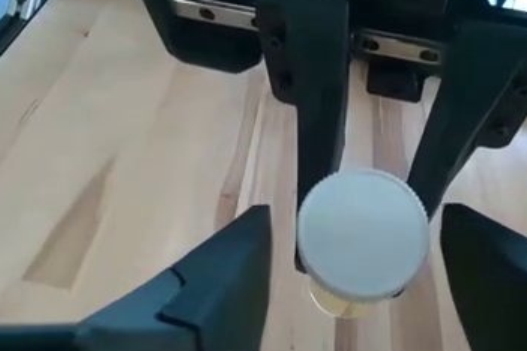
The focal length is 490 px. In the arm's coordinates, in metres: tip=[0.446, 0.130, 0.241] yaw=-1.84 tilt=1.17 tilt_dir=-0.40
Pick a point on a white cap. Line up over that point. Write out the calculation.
White cap: pixel (362, 230)
Spot straight below the gripper: (366, 222)
Error right in the image ≈ -0.004 m
Error up in the image ≈ -0.008 m
Image right, in the arm's axes = (cos(yaw), sin(yaw)) = (cos(-1.84), sin(-1.84)) = (-0.266, -0.964)
Image up, in the arm's axes = (-sin(yaw), cos(yaw)) = (0.964, -0.266)
Move = error right * image right + error up * image up = -0.004 * (-0.266, -0.964) + (-0.008) * (0.964, -0.266) = (-0.007, 0.006) m
Target = tip + move = (0.446, 0.130) + (-0.007, 0.006) = (0.439, 0.136) m
Length of the move = sqrt((-0.007)^2 + 0.006^2) = 0.009 m
Lined up to begin with (within 0.02 m)? 0.009 < 0.02, so yes
